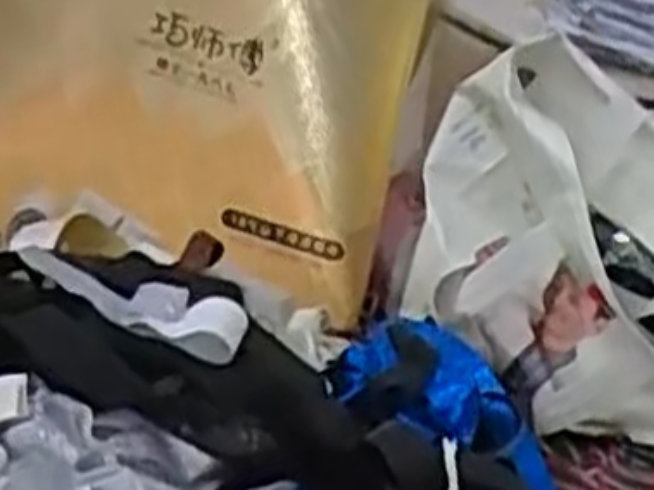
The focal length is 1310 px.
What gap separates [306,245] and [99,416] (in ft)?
1.299

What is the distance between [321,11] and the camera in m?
0.979

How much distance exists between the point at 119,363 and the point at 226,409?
0.056 meters

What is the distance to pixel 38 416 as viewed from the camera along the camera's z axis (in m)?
0.573

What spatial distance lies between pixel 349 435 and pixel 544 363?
0.902 ft

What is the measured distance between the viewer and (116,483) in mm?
555

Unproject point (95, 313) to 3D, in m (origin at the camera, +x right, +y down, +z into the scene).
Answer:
(-0.106, 0.031, 0.611)

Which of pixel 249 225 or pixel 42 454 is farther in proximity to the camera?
pixel 249 225

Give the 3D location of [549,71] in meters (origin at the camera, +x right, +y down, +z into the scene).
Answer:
(0.152, -0.119, 0.893)

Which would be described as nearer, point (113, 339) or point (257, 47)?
point (113, 339)

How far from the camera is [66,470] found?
56.0cm

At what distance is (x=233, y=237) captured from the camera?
37.78 inches

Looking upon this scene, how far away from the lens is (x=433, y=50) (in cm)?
108.8

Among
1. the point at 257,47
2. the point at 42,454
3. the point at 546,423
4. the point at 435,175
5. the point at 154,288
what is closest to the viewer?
the point at 42,454

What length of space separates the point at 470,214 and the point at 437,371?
0.181 m

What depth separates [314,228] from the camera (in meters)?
0.981

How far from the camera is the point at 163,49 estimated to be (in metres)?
1.013

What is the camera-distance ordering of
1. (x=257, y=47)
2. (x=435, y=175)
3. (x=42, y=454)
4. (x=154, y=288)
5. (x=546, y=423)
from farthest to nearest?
1. (x=257, y=47)
2. (x=435, y=175)
3. (x=546, y=423)
4. (x=154, y=288)
5. (x=42, y=454)

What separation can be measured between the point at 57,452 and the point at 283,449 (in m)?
0.111

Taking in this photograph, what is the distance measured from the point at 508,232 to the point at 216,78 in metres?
0.263

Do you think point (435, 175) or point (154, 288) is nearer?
point (154, 288)

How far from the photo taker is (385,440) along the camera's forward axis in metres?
0.634

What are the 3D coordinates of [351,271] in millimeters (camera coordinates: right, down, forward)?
(18, 20, 1001)
